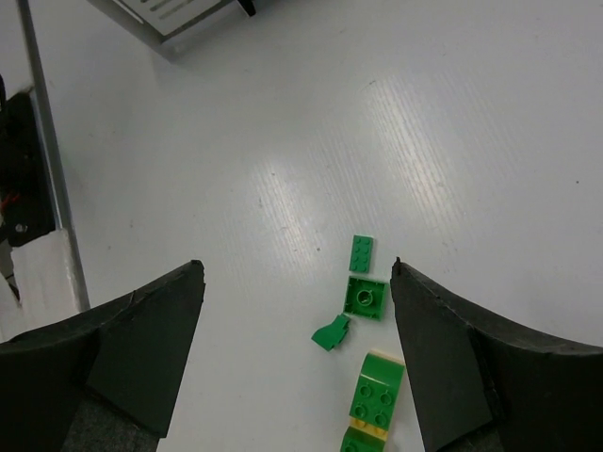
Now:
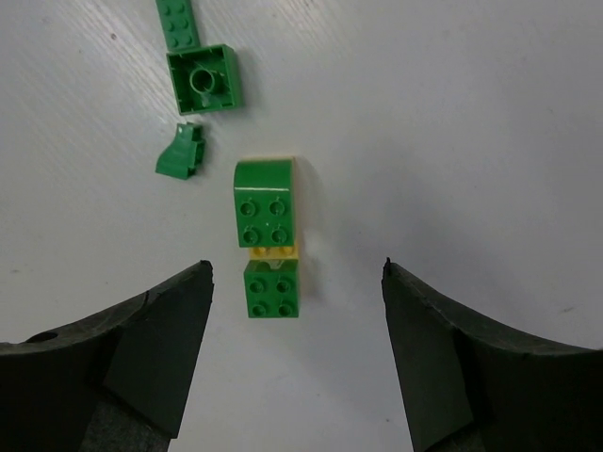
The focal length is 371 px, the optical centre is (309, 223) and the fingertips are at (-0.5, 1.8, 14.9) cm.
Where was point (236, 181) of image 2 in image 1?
[363, 367]
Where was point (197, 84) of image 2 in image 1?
[360, 297]
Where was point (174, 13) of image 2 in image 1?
[361, 252]
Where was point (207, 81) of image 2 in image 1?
[366, 297]
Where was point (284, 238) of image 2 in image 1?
[383, 423]
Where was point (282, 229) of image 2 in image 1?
[383, 415]
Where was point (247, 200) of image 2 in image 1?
[366, 384]
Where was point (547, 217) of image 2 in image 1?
out of view
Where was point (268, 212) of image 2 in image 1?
[378, 399]
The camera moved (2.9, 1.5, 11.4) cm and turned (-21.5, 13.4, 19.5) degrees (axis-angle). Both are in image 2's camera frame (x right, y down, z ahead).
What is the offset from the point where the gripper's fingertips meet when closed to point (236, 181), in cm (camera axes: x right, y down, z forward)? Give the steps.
In image 1: (363, 367)
Lens distortion: small
With the camera's turn undone = (363, 367) rotated by (21.5, -13.4, -19.5) degrees = (295, 212)
Disparity in x = 295 - 236 = 59 px
Pixels from centre = 295 - 309 = -14 px
Depth = (focal length * move right - pixels from centre * move ahead) / disparity = (371 * 2.9 - (-14) * 11.4) / 59 = (1075.9 - (-159.6)) / 59 = 1235.5 / 59 = 20.9 cm
Right of the camera = (x - centre x) * depth / focal length = (236 - 309) * 20.9 / 371 = -4.1 cm
Down from the camera = (y - centre y) * depth / focal length = (181 - 223) * 20.9 / 371 = -2.4 cm
From the fingertips = (right, down, depth) - fingertips = (-4.1, -2.4, 20.9) - (-0.5, 1.8, 14.9) = (-3.6, -4.2, 6.0) cm
Between the fingers? no
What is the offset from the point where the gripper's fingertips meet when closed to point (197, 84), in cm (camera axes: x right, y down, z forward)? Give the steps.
In image 1: (360, 297)
Lens distortion: small
With the camera's turn undone = (360, 297) rotated by (21.5, -13.4, -19.5) degrees = (271, 152)
Disparity in x = 271 - 197 = 74 px
Pixels from centre = 271 - 309 = -38 px
Depth = (focal length * move right - pixels from centre * move ahead) / disparity = (371 * 2.9 - (-38) * 11.4) / 74 = (1075.9 - (-433.2)) / 74 = 1509.1 / 74 = 20.4 cm
Right of the camera = (x - centre x) * depth / focal length = (197 - 309) * 20.4 / 371 = -6.2 cm
Down from the camera = (y - centre y) * depth / focal length = (84 - 223) * 20.4 / 371 = -7.6 cm
From the fingertips = (right, down, depth) - fingertips = (-6.2, -7.6, 20.4) - (-0.5, 1.8, 14.9) = (-5.7, -9.4, 5.5) cm
Between the fingers? no
